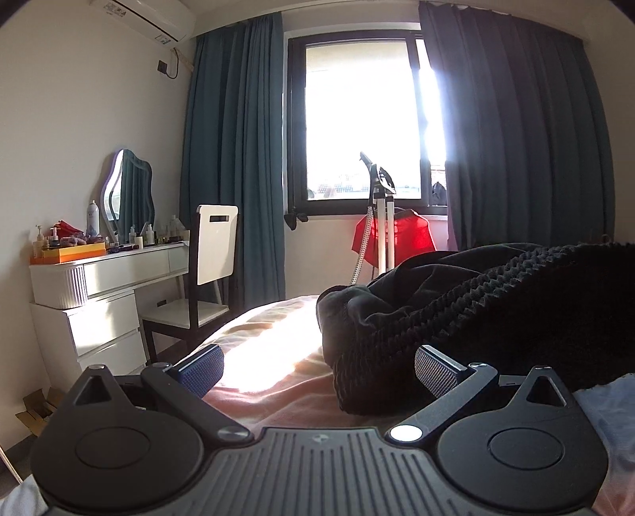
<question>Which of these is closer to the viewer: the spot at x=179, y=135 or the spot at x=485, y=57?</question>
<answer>the spot at x=485, y=57</answer>
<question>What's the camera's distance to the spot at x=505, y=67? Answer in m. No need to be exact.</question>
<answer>1.3m</answer>
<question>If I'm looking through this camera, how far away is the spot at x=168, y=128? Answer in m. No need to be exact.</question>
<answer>1.7m</answer>
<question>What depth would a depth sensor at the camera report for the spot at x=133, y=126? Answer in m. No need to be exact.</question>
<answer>1.3m</answer>
